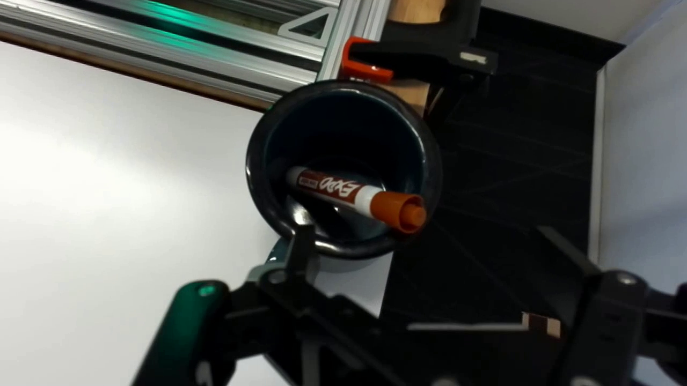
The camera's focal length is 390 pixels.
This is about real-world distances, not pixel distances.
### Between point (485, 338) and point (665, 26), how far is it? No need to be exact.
55 in.

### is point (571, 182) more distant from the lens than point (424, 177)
Yep.

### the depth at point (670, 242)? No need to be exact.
34 in.

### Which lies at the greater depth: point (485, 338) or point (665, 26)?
Point (665, 26).

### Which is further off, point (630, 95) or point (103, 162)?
Point (630, 95).

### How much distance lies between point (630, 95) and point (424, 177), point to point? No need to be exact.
49 in.

